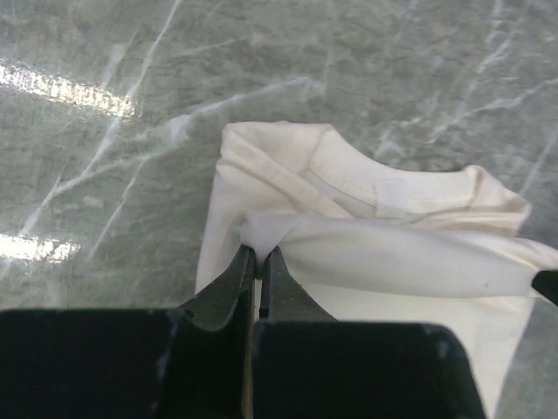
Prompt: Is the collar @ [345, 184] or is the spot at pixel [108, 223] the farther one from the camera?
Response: the collar @ [345, 184]

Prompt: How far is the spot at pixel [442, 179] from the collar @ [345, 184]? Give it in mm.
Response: 84 mm

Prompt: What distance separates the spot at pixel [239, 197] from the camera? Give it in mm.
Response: 189 mm

